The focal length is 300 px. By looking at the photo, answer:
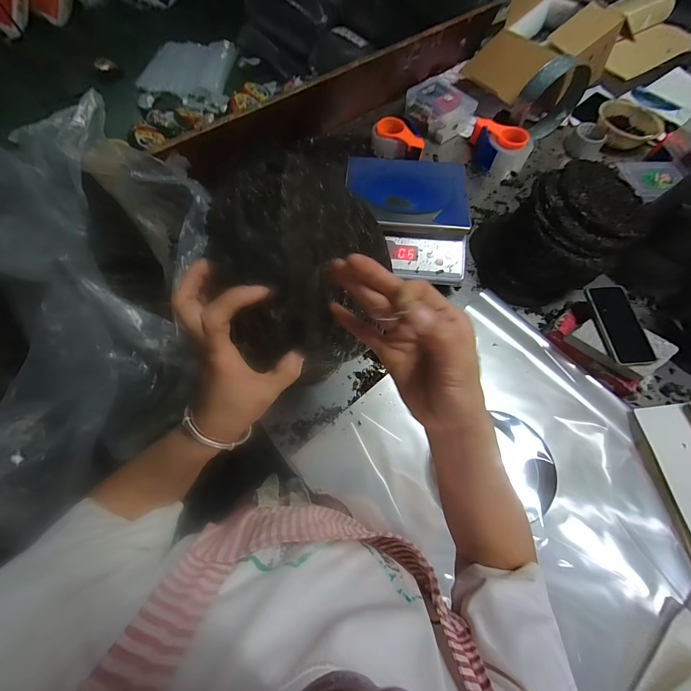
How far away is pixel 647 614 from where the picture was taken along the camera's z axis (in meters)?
0.454

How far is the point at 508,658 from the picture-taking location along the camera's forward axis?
0.731 feet

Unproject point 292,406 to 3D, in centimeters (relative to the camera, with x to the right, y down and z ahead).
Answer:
(-10.3, 12.0, 59.7)

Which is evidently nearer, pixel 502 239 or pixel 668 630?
pixel 668 630

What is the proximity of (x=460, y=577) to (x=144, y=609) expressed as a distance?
0.978 feet

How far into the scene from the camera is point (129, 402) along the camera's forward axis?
0.473 meters

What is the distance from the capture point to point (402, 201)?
664 millimetres

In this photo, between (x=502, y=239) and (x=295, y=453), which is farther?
(x=502, y=239)

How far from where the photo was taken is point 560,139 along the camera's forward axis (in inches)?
36.57

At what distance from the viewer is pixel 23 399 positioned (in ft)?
1.305

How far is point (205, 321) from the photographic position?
21.4 cm

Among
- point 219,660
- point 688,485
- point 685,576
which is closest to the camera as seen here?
point 219,660

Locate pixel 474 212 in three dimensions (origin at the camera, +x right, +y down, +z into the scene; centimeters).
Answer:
(34.2, -35.3, 80.7)

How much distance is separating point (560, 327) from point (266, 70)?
2.465 meters

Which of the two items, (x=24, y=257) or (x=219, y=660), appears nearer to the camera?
(x=219, y=660)

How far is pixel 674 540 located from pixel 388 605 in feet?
1.953

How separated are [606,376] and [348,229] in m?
0.609

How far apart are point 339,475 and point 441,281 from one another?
0.454 meters

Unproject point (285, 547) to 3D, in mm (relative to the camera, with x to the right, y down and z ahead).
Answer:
(-51, 173, 261)

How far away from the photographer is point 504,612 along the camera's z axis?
25.1 centimetres

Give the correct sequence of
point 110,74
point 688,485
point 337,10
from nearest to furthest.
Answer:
point 688,485
point 337,10
point 110,74

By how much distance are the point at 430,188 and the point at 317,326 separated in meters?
0.570

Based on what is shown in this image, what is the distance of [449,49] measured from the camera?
968mm
